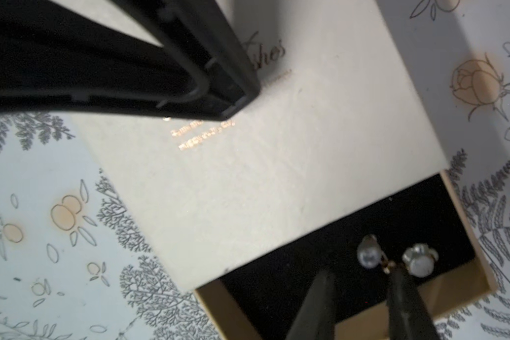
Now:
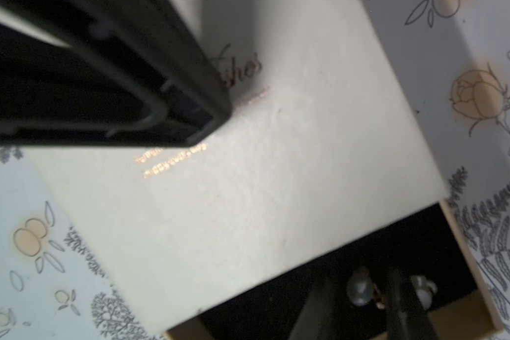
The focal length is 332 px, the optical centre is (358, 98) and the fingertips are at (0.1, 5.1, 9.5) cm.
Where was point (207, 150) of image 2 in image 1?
[236, 126]
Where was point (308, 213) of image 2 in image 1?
[324, 183]
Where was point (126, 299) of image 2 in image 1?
[158, 263]
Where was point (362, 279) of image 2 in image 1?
[371, 245]
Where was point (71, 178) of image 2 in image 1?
[116, 149]
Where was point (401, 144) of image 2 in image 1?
[407, 121]
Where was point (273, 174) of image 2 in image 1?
[293, 148]
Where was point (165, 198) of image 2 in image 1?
[199, 168]
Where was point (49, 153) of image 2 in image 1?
[100, 126]
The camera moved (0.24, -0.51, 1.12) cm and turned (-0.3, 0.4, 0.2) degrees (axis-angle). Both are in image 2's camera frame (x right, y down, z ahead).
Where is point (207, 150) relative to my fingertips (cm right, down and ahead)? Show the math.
In image 1: (236, 126)
Lens distortion: small
With the camera's turn undone = (236, 126) rotated by (0.3, -0.4, -0.2) degrees = (234, 125)
Parallax in x = 234 - 207 = 27 px
Pixels from centre = 234 - 358 = -124 px
Depth = (focal length × move right - pixels from centre × move ahead) / parallax = (332 × 0.24 - (-124) × 1.12) / 27 = (79.68 - (-138.88)) / 27 = 218.56 / 27 = 8.1 cm
Right of the camera = (x - centre x) × depth / focal length = (207 - 358) × 8.1 / 332 = -3.7 cm
Down from the camera = (y - centre y) × depth / focal length = (150 - 98) × 8.1 / 332 = 1.3 cm
From the fingertips = (right, down, depth) - fingertips = (-3.7, 1.3, 8.1) - (0.1, 5.1, 9.5) = (-3.8, -3.8, -1.4) cm
Between the fingers? no
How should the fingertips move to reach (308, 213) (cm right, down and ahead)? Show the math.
In image 1: (324, 183)
Lens distortion: small
With the camera's turn undone = (324, 183) rotated by (0.3, -0.4, -0.2) degrees = (322, 181)
Parallax in y = 181 - 213 = -32 px
Pixels from centre = 181 - 98 = 83 px
Depth = (focal length × move down - pixels from centre × move ahead) / parallax = (332 × (-0.51) - 83 × 1.12) / (-32) = (-169.32 - 92.96) / (-32) = -262.28 / (-32) = 8.2 cm
Right of the camera = (x - centre x) × depth / focal length = (308 - 358) × 8.2 / 332 = -1.2 cm
Down from the camera = (y - centre y) × depth / focal length = (213 - 98) × 8.2 / 332 = 2.8 cm
From the fingertips = (right, down, depth) - fingertips = (-1.2, 2.8, 8.2) - (0.1, 5.1, 9.5) = (-1.3, -2.3, -1.3) cm
Between the fingers? no
